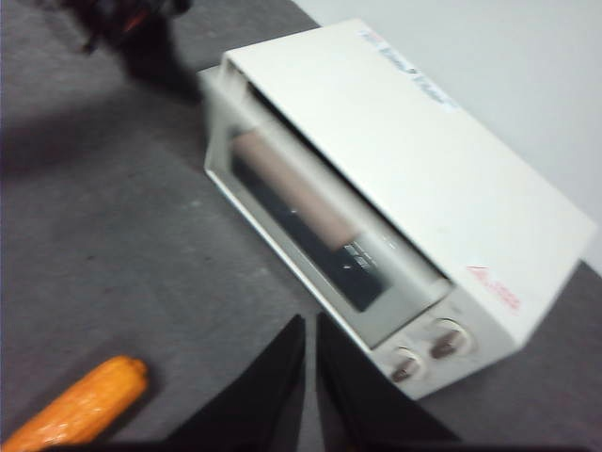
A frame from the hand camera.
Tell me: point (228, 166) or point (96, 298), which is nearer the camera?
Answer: point (96, 298)
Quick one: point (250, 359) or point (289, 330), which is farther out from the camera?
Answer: point (250, 359)
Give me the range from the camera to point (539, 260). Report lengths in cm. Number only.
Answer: 37.5
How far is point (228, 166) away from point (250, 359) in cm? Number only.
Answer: 22.8
